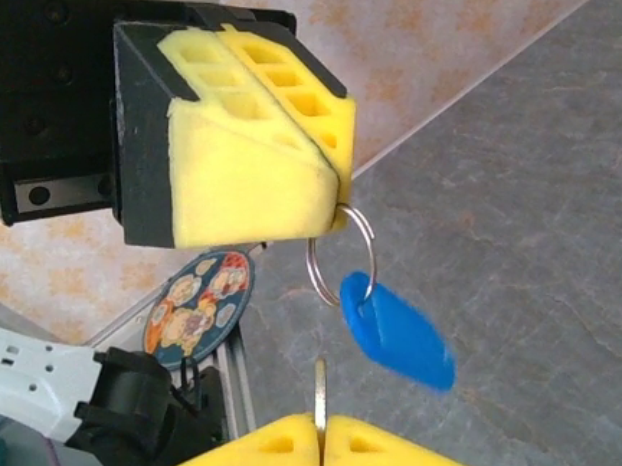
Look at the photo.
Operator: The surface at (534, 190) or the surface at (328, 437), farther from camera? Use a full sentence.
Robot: Between the surface at (328, 437) and the surface at (534, 190), the one that lies farther from the camera is the surface at (534, 190).
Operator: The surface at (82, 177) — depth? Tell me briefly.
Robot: The surface at (82, 177) sits 0.17m from the camera.
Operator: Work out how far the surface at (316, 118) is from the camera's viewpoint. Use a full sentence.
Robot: From the look of it, the surface at (316, 118) is 0.14m from the camera.
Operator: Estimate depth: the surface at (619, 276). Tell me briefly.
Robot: The surface at (619, 276) sits 0.40m from the camera.
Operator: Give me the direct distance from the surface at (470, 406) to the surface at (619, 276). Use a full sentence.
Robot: A straight line from the surface at (470, 406) to the surface at (619, 276) would be 0.15m long.
